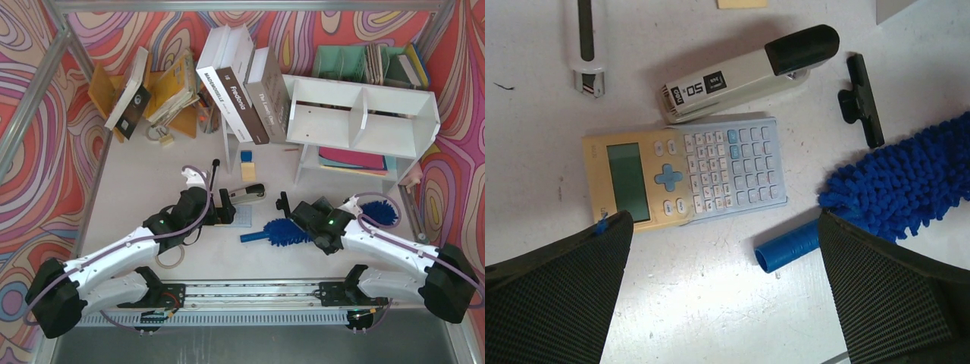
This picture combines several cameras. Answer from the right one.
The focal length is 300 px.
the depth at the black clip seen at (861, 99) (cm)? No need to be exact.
around 30cm
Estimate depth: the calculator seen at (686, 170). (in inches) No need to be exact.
around 9in
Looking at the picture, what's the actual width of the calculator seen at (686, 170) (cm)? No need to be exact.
around 8cm
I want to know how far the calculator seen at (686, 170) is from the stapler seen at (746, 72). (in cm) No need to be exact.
around 9cm
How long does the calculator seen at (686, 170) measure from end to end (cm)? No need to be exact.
around 16cm
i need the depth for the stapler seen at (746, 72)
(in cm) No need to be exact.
around 22cm
